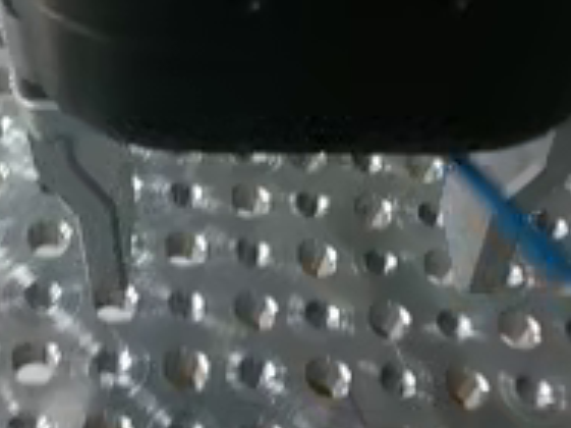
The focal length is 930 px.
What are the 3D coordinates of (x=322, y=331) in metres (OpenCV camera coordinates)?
(0.007, 0.024, 0.189)

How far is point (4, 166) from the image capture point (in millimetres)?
196

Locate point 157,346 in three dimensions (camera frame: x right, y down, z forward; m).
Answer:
(-0.025, 0.026, 0.180)

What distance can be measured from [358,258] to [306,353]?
0.089ft

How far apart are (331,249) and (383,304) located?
0.016 meters

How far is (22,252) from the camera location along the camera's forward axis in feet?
0.607

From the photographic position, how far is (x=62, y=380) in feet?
0.561

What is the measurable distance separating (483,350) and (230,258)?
0.056 m

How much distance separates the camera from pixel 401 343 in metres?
0.192

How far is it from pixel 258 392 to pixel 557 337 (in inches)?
2.64

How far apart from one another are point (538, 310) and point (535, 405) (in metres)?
0.023

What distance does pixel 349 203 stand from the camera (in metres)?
0.210

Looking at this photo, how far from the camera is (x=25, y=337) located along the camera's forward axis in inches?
6.88

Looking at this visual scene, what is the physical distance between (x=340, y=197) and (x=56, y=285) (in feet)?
0.220

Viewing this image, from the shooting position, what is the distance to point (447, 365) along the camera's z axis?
0.627ft

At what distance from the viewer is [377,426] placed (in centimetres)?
18.0

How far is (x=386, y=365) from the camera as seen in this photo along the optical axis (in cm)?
18.8

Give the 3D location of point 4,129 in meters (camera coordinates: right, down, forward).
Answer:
(-0.062, -0.019, 0.202)
